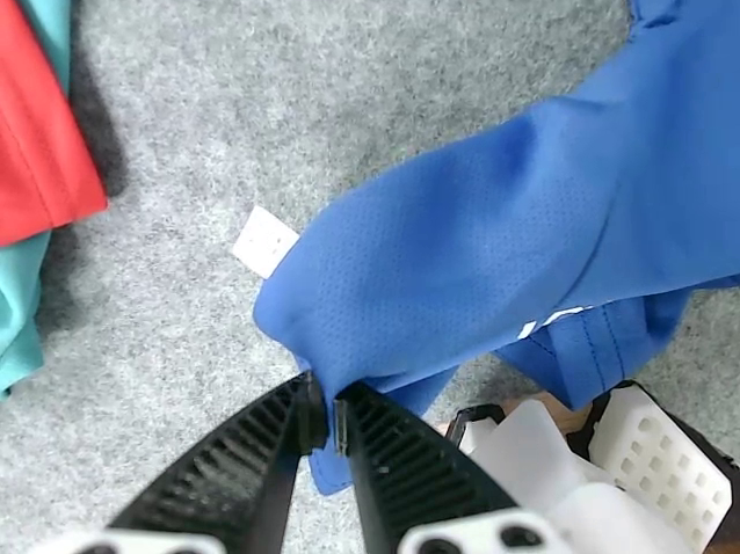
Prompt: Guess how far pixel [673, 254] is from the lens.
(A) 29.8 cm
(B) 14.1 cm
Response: B

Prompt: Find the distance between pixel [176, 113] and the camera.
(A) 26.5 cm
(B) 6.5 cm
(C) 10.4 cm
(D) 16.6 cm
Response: D

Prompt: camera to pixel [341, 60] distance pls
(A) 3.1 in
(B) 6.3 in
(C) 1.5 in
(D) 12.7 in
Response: B

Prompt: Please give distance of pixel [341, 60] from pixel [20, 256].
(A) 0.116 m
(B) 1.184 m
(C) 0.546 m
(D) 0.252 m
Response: A

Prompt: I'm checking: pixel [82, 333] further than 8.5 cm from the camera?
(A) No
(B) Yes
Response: B

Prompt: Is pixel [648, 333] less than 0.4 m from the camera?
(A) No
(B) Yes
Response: B

